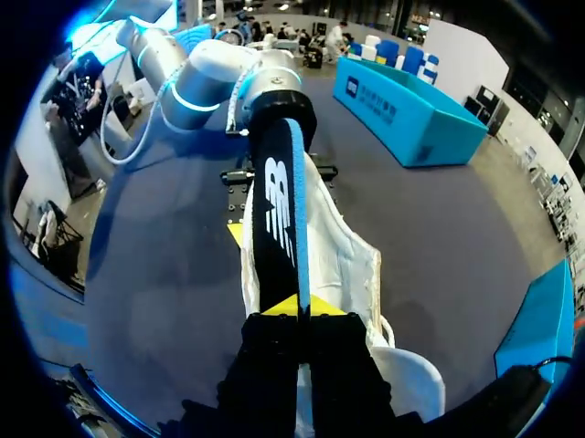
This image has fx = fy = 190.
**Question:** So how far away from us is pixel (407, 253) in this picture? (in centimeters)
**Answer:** 23.7 cm

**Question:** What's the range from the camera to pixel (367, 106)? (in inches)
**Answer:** 14.7 in

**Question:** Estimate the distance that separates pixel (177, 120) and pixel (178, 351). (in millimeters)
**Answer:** 341 mm

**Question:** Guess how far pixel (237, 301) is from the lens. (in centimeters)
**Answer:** 18.9 cm

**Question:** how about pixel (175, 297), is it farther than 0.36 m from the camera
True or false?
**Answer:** False

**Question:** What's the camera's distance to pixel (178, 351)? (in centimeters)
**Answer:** 14.6 cm

